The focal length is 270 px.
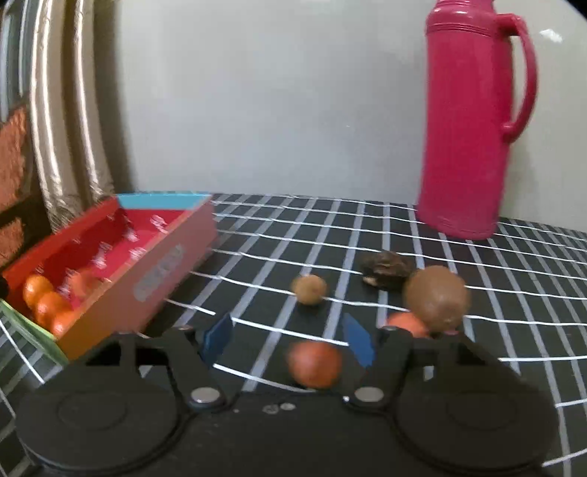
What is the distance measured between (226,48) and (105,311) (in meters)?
0.480

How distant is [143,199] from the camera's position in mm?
344

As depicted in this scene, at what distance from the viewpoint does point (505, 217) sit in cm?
39.6

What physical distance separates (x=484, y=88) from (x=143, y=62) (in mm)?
646

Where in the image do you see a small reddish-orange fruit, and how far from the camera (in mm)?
(314, 365), 149 mm

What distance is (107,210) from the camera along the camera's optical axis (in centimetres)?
32.8

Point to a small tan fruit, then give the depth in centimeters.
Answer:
[309,290], 22.3 centimeters

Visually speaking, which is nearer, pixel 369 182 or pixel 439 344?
pixel 439 344

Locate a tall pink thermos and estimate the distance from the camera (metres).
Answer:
[469, 120], 0.263 metres

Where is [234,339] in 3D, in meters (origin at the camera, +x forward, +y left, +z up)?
(0.200, 0.045, -0.077)

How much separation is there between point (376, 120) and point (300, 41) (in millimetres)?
187

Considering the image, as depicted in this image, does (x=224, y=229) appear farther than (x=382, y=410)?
Yes

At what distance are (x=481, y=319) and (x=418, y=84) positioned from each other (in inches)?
14.05

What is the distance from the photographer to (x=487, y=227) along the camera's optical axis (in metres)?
0.313

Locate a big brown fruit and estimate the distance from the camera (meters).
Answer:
[436, 298], 0.176 meters

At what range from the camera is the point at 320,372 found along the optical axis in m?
0.148

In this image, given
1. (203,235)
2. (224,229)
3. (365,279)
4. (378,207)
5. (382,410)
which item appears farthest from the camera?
(378,207)

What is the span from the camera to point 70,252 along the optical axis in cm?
26.4

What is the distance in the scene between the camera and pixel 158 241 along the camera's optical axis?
0.221 metres

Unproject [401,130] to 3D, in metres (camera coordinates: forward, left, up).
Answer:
(0.402, -0.176, 0.176)

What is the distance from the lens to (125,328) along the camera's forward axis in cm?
17.8
